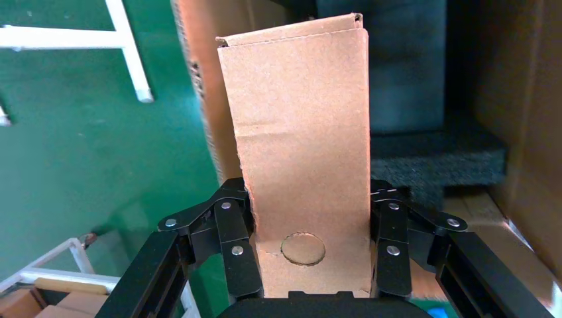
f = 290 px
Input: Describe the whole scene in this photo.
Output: A black two-fingered gripper holds a narrow brown box upright in the middle of the view. Behind it is a larger open carton with dark, foam-like pieces inside. The floor is green, and white frame-like legs and some more brown boxes can be seen on the left.
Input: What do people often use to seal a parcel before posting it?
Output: Packing tape
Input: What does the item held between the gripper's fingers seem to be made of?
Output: Brown cardboard
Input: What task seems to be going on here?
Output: The gripper seems to be moving a small box into or out of a larger carton.
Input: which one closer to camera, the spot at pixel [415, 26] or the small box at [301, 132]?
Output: the small box at [301, 132]
